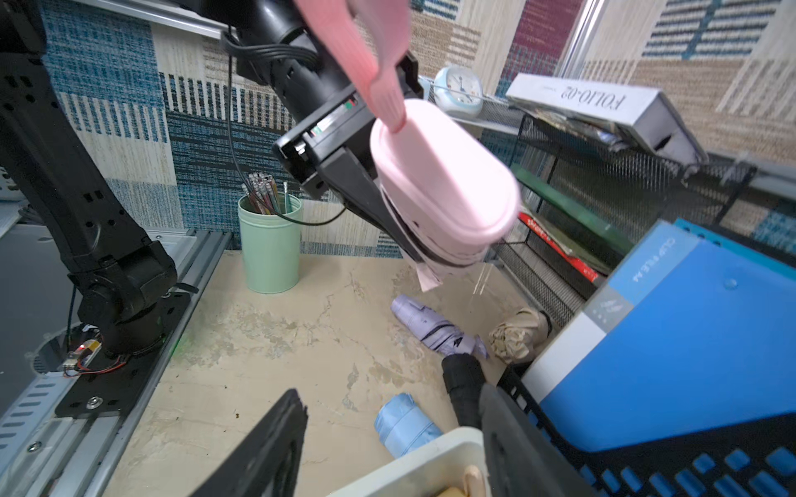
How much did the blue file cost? The photo can't tell us what the file cost.
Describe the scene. A black robot arm holds a pink, rounded case with a strap above a beige tabletop. Several small rolled or bundled items lie on the table, near a green cup of pens and a white container. On the right are a black mesh rack and a blue file in a black basket, with a patterned woven fabric behind.
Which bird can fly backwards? The hummingbird
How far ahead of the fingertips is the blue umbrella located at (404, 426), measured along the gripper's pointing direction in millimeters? 159 mm.
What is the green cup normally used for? It's normally used for holding things like pens and pencils.
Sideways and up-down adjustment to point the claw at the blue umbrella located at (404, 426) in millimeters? Right by 12 mm and down by 260 mm.
